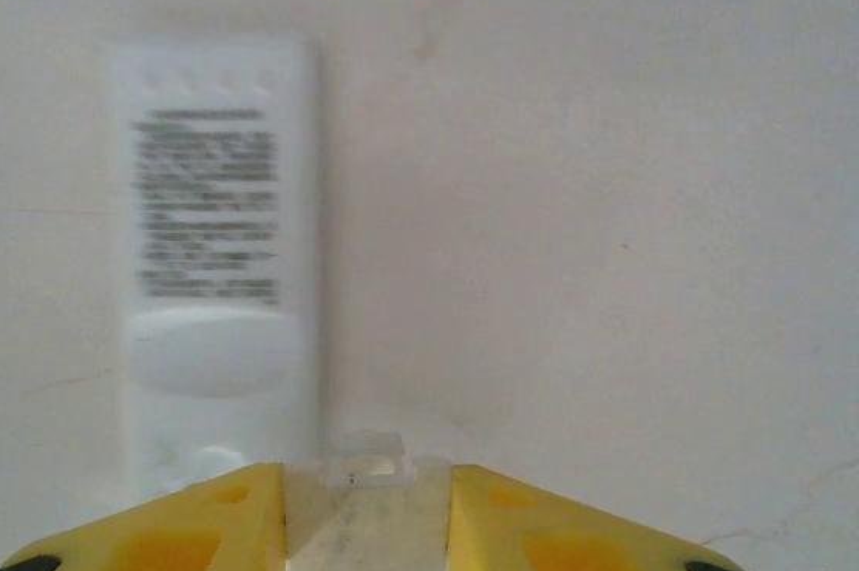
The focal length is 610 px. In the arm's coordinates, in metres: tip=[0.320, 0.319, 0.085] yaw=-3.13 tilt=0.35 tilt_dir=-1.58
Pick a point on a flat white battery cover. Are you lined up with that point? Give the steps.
Flat white battery cover: at (365, 550)
Spot straight below the gripper: (370, 496)
Gap right in the picture ~ -0.001 m
Gap up in the picture ~ -0.006 m
Picture right, in the arm's axes = (cos(yaw), sin(yaw)) = (cos(-3.13), sin(-3.13)) = (-1.000, -0.012)
Picture up, in the arm's axes = (-sin(yaw), cos(yaw)) = (0.012, -1.000)
Move = gap right * picture right + gap up * picture up = -0.001 * (-1.000, -0.012) + (-0.006) * (0.012, -1.000) = (0.001, 0.006) m
Goal = tip + move = (0.320, 0.319) + (0.001, 0.006) = (0.321, 0.325) m
Length of the move = sqrt(0.001**2 + 0.006**2) = 0.006 m
Lined up (within 0.02 m)? 0.006 < 0.02, so yes
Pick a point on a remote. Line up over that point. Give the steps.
Remote: at (218, 280)
Spot straight below the gripper: (370, 496)
Gap right in the picture ~ -0.035 m
Gap up in the picture ~ 0.027 m
Picture right, in the arm's axes = (cos(yaw), sin(yaw)) = (cos(-3.13), sin(-3.13)) = (-1.000, -0.012)
Picture up, in the arm's axes = (-sin(yaw), cos(yaw)) = (0.012, -1.000)
Move = gap right * picture right + gap up * picture up = -0.035 * (-1.000, -0.012) + 0.027 * (0.012, -1.000) = (0.035, -0.027) m
Goal = tip + move = (0.320, 0.319) + (0.035, -0.027) = (0.355, 0.292) m
Length of the move = sqrt(0.035**2 + (-0.027)**2) = 0.044 m
Lined up before the move (within 0.02 m)? 0.044 >= 0.02, so no
